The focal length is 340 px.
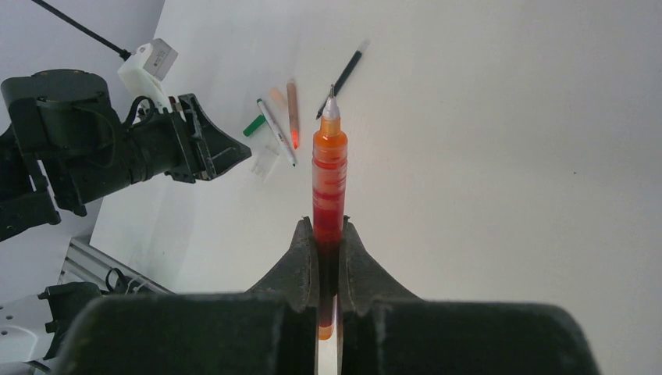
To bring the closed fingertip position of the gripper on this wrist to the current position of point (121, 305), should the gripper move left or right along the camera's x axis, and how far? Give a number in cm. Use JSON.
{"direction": "left", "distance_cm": 2.0}

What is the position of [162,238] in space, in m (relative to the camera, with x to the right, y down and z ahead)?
(-0.291, 0.087, 0.570)

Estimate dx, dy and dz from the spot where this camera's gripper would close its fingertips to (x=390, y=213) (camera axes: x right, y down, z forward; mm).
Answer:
(67, 13, 236)

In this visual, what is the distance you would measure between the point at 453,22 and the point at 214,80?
39.6cm

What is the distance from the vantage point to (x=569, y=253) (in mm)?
299

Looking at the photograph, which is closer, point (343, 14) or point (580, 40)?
point (580, 40)

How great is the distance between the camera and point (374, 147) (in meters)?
0.41

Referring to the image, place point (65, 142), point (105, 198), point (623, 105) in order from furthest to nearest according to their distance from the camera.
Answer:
point (105, 198) > point (623, 105) > point (65, 142)

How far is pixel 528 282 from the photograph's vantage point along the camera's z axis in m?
0.31

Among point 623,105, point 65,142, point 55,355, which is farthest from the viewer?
point 55,355

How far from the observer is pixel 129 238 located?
61.5 cm

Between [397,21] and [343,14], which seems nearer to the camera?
[397,21]

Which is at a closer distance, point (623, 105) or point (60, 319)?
point (623, 105)

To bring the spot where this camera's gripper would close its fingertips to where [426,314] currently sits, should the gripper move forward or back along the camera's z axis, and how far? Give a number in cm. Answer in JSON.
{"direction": "back", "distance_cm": 11.6}

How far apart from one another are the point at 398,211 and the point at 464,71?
0.570ft

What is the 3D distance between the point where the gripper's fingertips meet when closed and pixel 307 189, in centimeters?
29.9

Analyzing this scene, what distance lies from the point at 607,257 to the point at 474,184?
0.13m

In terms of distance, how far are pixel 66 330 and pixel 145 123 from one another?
10.90 inches

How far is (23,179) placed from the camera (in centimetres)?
27.8

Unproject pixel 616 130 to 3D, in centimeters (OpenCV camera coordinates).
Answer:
(25.5, -5.2, 30.0)

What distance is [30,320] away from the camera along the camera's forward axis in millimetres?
384

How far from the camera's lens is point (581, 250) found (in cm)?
29.5

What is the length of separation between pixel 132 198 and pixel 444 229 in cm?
57.1

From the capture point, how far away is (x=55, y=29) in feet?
2.02

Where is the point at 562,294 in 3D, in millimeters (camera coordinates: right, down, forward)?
(203, 94, 296)

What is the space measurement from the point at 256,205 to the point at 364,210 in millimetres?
169

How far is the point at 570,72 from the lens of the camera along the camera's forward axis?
326 mm
